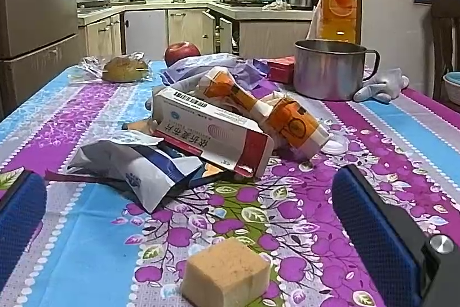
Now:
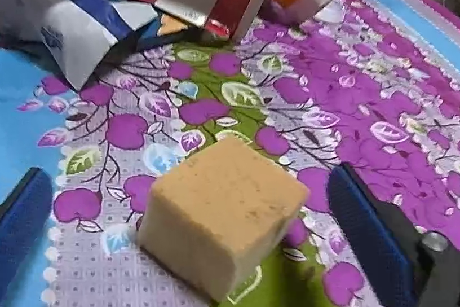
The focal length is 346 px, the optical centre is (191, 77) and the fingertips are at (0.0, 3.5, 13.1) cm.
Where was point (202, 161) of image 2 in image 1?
[214, 250]
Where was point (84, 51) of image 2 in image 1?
[154, 189]
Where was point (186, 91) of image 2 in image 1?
[218, 214]
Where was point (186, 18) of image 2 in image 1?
[221, 165]
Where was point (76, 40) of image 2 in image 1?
[149, 182]
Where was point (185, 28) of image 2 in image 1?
[221, 172]
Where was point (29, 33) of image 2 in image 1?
[115, 174]
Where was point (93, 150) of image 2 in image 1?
[159, 247]
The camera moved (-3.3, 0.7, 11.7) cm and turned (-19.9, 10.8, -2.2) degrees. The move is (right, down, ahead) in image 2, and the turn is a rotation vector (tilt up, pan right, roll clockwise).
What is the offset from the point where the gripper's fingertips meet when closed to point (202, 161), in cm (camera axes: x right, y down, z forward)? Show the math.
Same point in image 1: (214, 250)
Lens distortion: noticeable, but triangulation still works here
Without the rotation = (214, 250) rotated by (19.9, -10.8, 2.2) degrees = (145, 117)
Parallax in x = 145 − 202 = -57 px
Pixels from centre = 145 − 191 = -46 px
Depth = (focal length × move right − pixels from centre × move ahead) ÷ parallax = (346 × (-3.3) − (-46) × 11.7) ÷ (-57) = (-1141.8 − (-538.2)) ÷ (-57) = -603.6 ÷ (-57) = 10.6 cm
Right of the camera = (x − centre x) × depth ÷ focal length = (202 − 191) × 10.6 ÷ 346 = 0.3 cm
Down from the camera = (y − centre y) × depth ÷ focal length = (161 − 77) × 10.6 ÷ 346 = 2.6 cm
Offset = (right, down, depth) − fingertips = (0.3, 2.6, 10.6) − (0.0, 3.5, 13.1) = (0.3, -0.9, -2.5) cm
Between the fingers? maybe
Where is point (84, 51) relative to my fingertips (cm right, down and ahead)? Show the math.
Same point in image 1: (154, 189)
Lens distortion: too large to triangulate
Estimated depth ≈ 18.1 cm
Right of the camera ≈ -5.8 cm
Down from the camera ≈ -1.4 cm
Offset = (right, down, depth) − fingertips = (-5.8, -1.4, 18.1) − (0.0, 3.5, 13.1) = (-5.8, -4.9, 5.0) cm
Between the fingers? no
